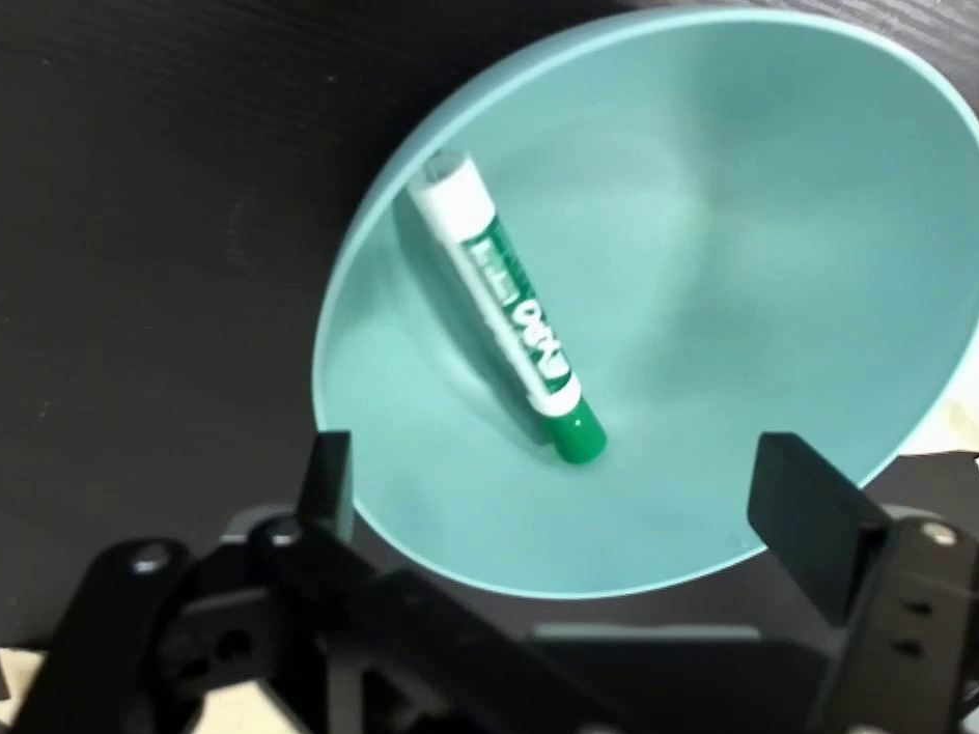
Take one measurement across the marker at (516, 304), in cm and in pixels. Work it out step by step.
Physical size ≈ 1.7 cm
Opposite edges: (483, 321), (536, 295)
Apparent size = √((536 - 483)² + (321 - 295)²) = 59 px
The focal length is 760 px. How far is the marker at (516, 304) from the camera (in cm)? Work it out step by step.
Distance = focal length · physical size / apparent size = 760 · 1.7 / 59 = 21.9 cm
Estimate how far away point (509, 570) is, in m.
0.217
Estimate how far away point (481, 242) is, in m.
0.204
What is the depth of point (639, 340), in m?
0.261
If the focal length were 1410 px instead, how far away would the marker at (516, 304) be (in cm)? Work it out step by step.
Distance = focal length · physical size / apparent size = 1410 · 1.7 / 59 = 40.6 cm
